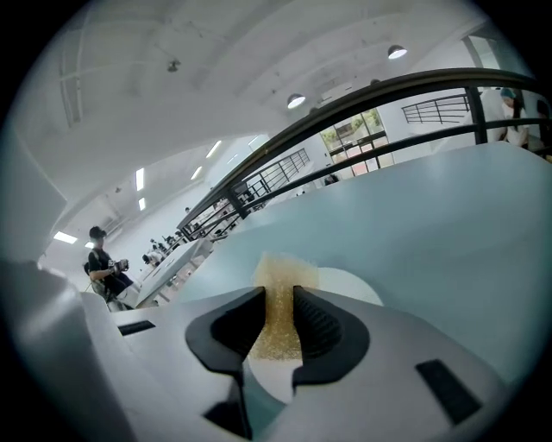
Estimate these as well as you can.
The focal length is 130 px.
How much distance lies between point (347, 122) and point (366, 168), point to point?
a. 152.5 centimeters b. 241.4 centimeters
b. 241.4 centimeters

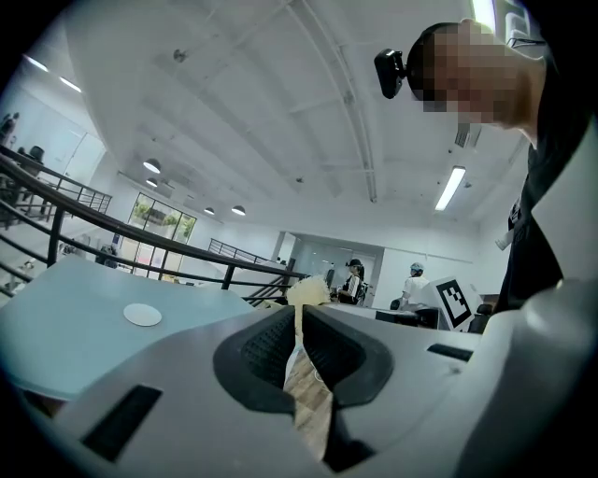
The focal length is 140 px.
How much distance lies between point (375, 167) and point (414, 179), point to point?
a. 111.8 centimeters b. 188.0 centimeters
a. 111.8 centimeters

